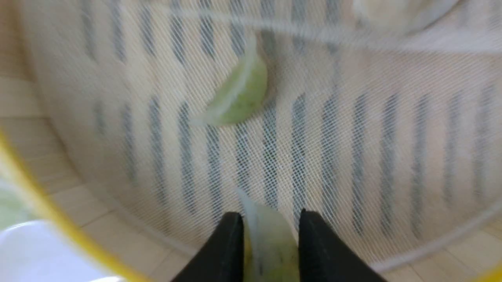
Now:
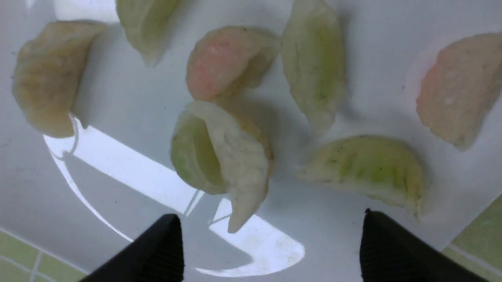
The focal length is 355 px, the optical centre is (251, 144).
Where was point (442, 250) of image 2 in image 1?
on the gripper
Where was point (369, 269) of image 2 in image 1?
on the gripper
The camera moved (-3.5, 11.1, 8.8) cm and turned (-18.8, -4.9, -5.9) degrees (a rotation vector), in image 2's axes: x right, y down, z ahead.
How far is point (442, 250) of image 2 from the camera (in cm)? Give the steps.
Same point in image 1: it moves with the camera, so can't triangulate
Estimated depth ≈ 9.4 cm
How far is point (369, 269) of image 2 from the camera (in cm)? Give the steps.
Same point in image 1: it moves with the camera, so can't triangulate
Estimated depth ≈ 10.9 cm
